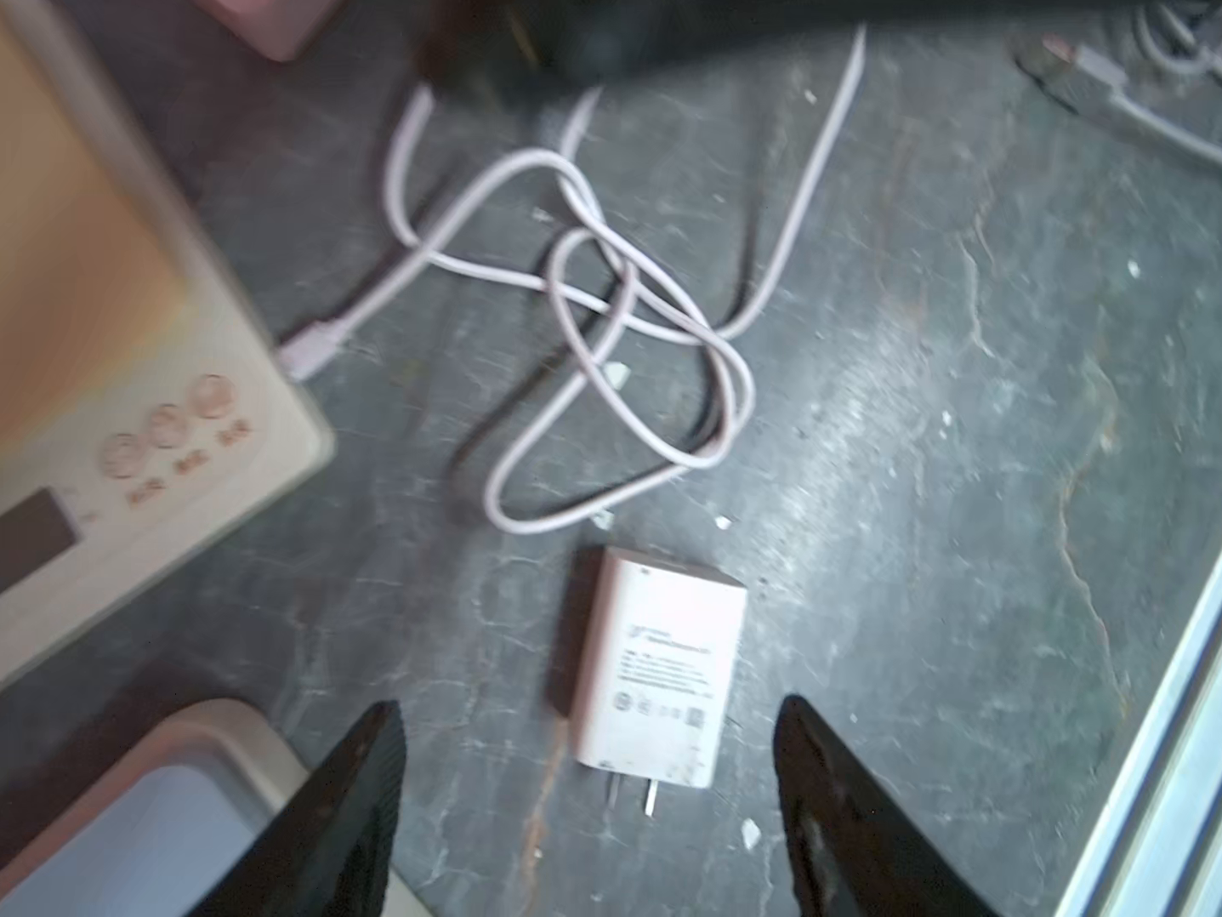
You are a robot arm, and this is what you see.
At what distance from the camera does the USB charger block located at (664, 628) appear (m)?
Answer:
roughly 0.178m
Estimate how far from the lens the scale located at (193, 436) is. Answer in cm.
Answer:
roughly 17.1cm
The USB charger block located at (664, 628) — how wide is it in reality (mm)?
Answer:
roughly 47mm
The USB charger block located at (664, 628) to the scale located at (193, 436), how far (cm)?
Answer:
roughly 15.2cm
